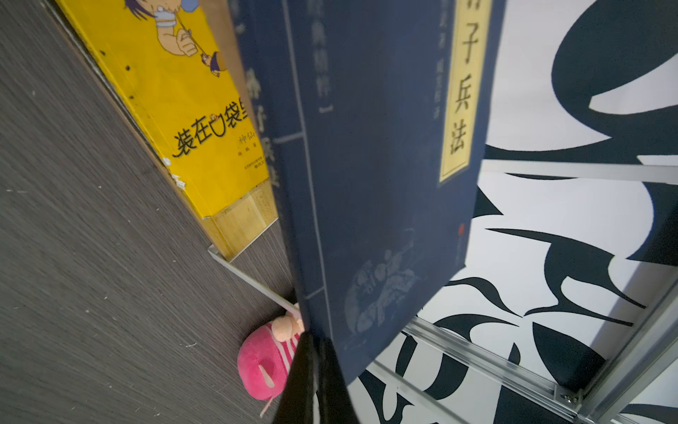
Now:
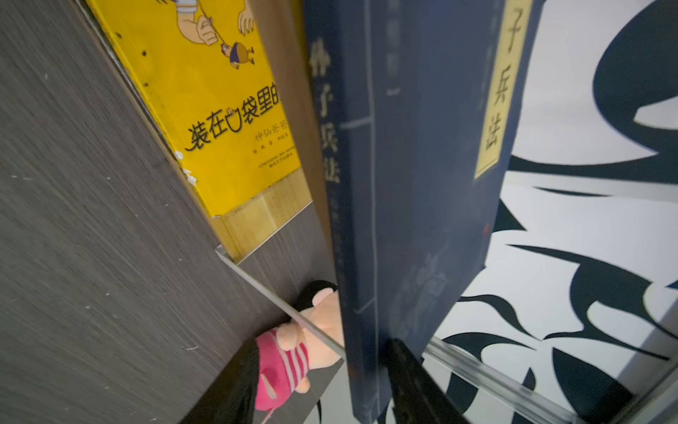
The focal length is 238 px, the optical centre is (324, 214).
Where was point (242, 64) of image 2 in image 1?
[222, 72]
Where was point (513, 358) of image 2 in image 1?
[499, 336]
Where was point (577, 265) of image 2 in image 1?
[549, 244]
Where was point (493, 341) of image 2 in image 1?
[480, 321]
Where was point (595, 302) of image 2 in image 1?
[567, 277]
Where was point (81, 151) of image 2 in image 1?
[72, 162]
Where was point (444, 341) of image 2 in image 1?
[435, 325]
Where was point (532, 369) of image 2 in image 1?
[516, 344]
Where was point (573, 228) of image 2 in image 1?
[543, 210]
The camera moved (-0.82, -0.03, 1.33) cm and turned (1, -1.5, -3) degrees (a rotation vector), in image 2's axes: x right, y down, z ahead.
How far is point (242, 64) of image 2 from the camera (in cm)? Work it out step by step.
Match in image 1: (222, 72)
Lens distortion: small, but non-square pixels can throw off triangulation
Depth by eye: about 17.8 cm
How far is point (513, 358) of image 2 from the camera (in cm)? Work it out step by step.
Match in image 1: (499, 336)
Lens distortion: small, but non-square pixels can throw off triangulation
Depth by eye: about 44.5 cm
